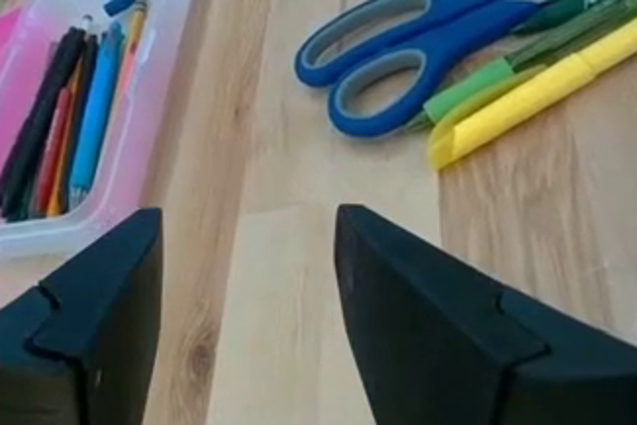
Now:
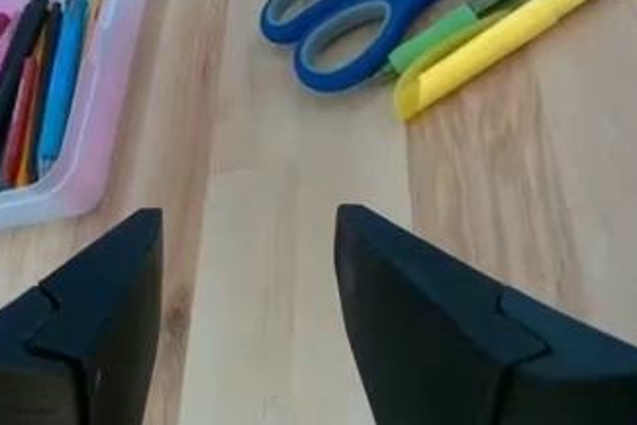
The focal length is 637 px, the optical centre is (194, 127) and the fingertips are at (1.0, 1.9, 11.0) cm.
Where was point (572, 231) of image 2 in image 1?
[607, 290]
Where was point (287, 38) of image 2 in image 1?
[321, 82]
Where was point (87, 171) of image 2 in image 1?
[118, 204]
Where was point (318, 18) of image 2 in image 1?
[353, 64]
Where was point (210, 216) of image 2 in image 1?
[239, 255]
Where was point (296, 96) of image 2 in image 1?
[329, 140]
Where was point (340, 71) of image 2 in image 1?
[373, 117]
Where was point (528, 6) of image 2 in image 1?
[564, 63]
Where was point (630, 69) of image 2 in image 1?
out of view
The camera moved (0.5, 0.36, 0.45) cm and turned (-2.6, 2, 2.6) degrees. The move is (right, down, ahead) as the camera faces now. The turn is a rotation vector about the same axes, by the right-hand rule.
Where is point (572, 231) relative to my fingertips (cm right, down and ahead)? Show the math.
Same point in image 1: (607, 290)
Lens distortion: small
Without the rotation = (607, 290) rotated by (2.6, -2, -2.6) degrees = (578, 239)
Shift in y = 239 - 231 = 8 px, too small to triangulate
Estimated depth ≈ 18.4 cm
Right of the camera = (x - centre x) × depth / focal length = (572 - 194) × 18.4 / 637 = 10.9 cm
Down from the camera = (y - centre y) × depth / focal length = (231 - 127) × 18.4 / 637 = 3.0 cm
From the fingertips = (right, down, depth) - fingertips = (10.9, 3.0, 18.4) - (1.0, 1.9, 11.0) = (9.9, 1.1, 7.4) cm
Is that point where the fingertips would close? no
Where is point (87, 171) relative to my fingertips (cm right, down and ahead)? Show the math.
Same point in image 1: (118, 204)
Lens distortion: small
Without the rotation = (118, 204) rotated by (2.6, -2, -2.6) degrees = (99, 179)
Shift in x = 99 - 87 = 12 px
Pixels from centre = 99 - 194 = -95 px
Depth = (focal length × move right - pixels from centre × move ahead) / shift = (637 × 0.5 - (-95) × 0.45) / 12 = (318.5 - (-42.75)) / 12 = 361.25 / 12 = 30.1 cm
Right of the camera = (x - centre x) × depth / focal length = (87 - 194) × 30.1 / 637 = -5.1 cm
Down from the camera = (y - centre y) × depth / focal length = (171 - 127) × 30.1 / 637 = 2.1 cm
From the fingertips = (right, down, depth) - fingertips = (-5.1, 2.1, 30.1) - (1.0, 1.9, 11.0) = (-6.1, 0.2, 19.1) cm
Is that point where the fingertips would close? no
